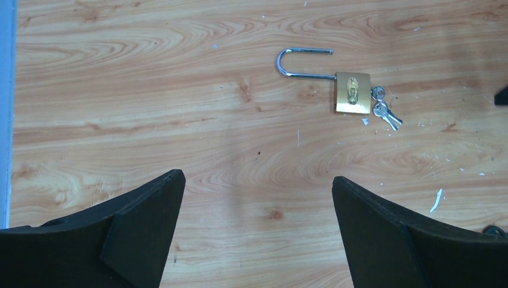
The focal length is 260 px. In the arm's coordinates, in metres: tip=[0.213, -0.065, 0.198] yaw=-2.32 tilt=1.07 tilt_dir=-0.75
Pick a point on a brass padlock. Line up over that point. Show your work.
Brass padlock: pixel (353, 88)
Going straight down, the gripper lands at: (260, 189)
Error right in the picture: about 0.121 m
Error up in the picture: about 0.131 m
Picture right, in the arm's axes = (cos(yaw), sin(yaw)) = (cos(-2.32), sin(-2.32)) = (-0.681, -0.732)
Picture up, in the arm's axes = (-sin(yaw), cos(yaw)) = (0.732, -0.681)
Move = error right * picture right + error up * picture up = 0.121 * (-0.681, -0.732) + 0.131 * (0.732, -0.681) = (0.013, -0.178) m
Goal = tip + move = (0.213, -0.065) + (0.013, -0.178) = (0.226, -0.243) m
Distance to move = sqrt(0.013^2 + (-0.178)^2) = 0.178 m
Lined up to begin with (within 0.02 m)? 0.178 >= 0.02, so no
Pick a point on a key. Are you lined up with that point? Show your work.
Key: pixel (381, 111)
Going straight down, the gripper lands at: (260, 189)
Error right in the picture: about 0.163 m
Error up in the picture: about 0.105 m
Picture right, in the arm's axes = (cos(yaw), sin(yaw)) = (cos(-2.32), sin(-2.32)) = (-0.681, -0.732)
Picture up, in the arm's axes = (-sin(yaw), cos(yaw)) = (0.732, -0.681)
Move = error right * picture right + error up * picture up = 0.163 * (-0.681, -0.732) + 0.105 * (0.732, -0.681) = (-0.034, -0.191) m
Goal = tip + move = (0.213, -0.065) + (-0.034, -0.191) = (0.179, -0.256) m
Distance to move = sqrt((-0.034)^2 + (-0.191)^2) = 0.194 m
Lined up (within 0.02 m)? 0.194 >= 0.02, so no
